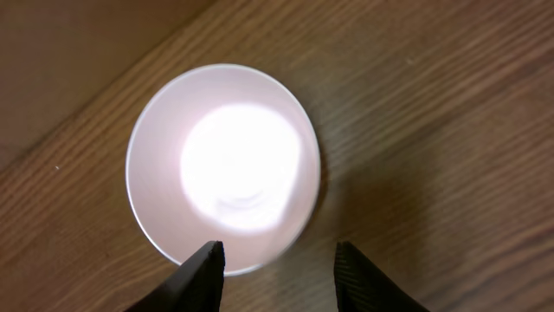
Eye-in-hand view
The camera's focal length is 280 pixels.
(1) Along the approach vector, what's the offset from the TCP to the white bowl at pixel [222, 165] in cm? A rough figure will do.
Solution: about 11 cm
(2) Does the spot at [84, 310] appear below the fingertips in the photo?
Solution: yes
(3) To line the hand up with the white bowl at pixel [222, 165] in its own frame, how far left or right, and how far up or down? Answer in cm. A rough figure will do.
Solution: left by 4 cm / down by 2 cm
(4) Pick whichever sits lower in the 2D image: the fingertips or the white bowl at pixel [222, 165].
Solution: the fingertips
